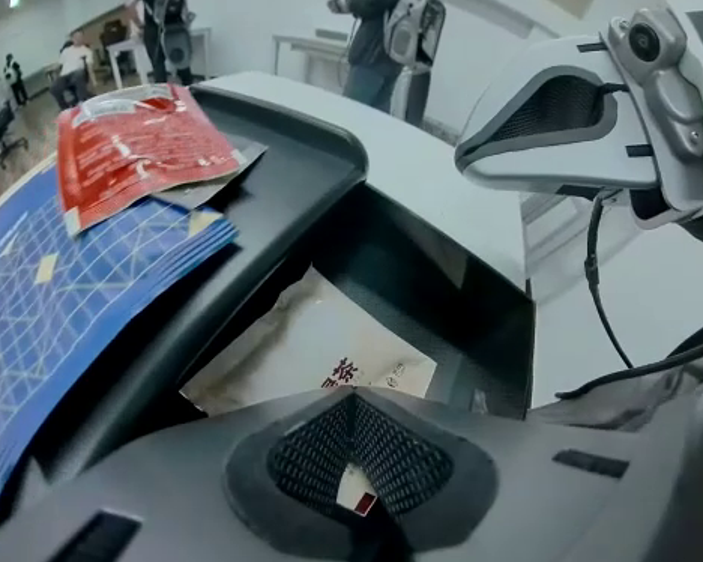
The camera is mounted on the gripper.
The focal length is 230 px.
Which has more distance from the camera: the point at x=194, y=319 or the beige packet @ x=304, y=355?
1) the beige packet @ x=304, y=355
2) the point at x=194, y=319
1) the beige packet @ x=304, y=355
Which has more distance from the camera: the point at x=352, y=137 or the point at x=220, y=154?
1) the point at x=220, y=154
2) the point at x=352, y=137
2) the point at x=352, y=137
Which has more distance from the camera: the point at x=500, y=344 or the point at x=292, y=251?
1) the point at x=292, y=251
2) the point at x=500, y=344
2) the point at x=500, y=344
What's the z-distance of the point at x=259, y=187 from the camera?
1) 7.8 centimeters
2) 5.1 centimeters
1) 7.8 centimeters
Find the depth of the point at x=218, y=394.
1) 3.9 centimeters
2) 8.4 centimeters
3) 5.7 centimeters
2) 8.4 centimeters
